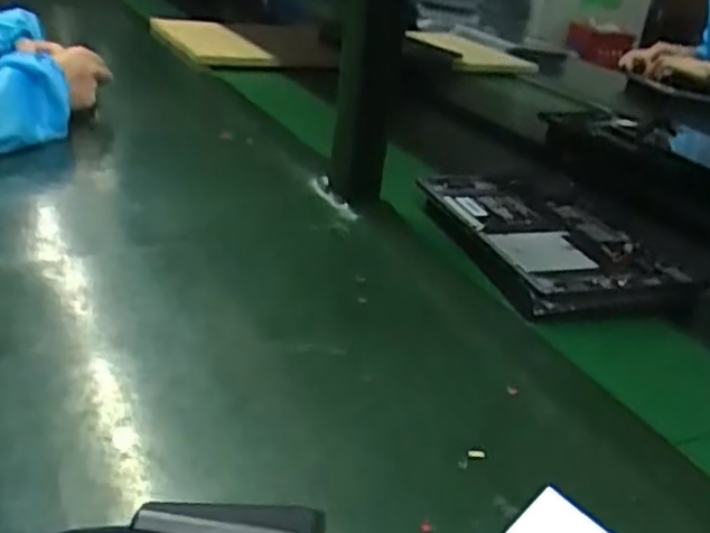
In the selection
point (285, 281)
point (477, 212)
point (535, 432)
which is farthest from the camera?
point (477, 212)

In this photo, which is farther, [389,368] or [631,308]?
[631,308]

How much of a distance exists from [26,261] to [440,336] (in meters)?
0.321

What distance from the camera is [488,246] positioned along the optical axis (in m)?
0.656

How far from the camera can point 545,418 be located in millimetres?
474

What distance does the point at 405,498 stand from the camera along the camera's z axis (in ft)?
1.335

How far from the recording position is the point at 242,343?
512 millimetres

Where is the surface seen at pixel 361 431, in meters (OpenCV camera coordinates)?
(0.004, 0.099, 0.457)

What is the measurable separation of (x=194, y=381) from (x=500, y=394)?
19.7cm

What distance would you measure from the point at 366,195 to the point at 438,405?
327 mm

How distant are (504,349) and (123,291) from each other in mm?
284

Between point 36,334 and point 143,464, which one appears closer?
point 143,464

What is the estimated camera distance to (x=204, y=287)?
1.954 ft

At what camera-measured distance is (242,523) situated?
0.934 ft

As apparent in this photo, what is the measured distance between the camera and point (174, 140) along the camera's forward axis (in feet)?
3.130

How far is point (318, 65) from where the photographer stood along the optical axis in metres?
1.388

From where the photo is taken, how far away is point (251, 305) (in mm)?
560

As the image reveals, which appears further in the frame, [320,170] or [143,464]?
[320,170]

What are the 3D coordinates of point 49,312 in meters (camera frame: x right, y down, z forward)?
(-0.210, 0.032, 0.530)

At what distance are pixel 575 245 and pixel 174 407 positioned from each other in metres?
0.399

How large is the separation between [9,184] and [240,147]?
25.4cm

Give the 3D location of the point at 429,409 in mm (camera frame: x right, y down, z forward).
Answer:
(47, 90, 482)

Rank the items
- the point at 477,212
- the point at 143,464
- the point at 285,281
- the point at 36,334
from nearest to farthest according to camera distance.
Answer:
the point at 143,464, the point at 36,334, the point at 285,281, the point at 477,212
